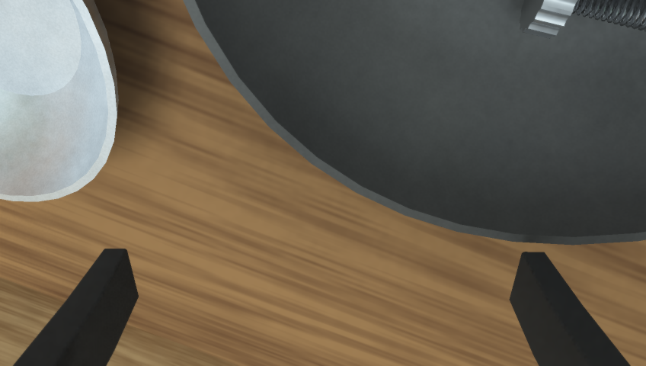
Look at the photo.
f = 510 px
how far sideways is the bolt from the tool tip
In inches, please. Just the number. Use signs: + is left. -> -2.2
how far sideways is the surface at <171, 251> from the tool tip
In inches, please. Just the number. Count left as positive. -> 3.1
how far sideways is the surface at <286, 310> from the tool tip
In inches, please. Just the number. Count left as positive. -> 0.8
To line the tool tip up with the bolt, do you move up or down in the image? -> up
